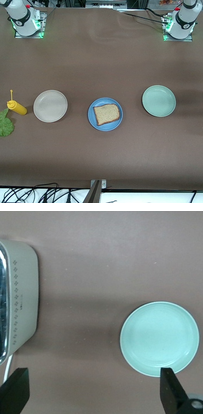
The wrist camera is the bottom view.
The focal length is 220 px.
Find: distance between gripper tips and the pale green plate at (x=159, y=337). 44.4cm
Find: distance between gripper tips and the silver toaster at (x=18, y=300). 32.6cm
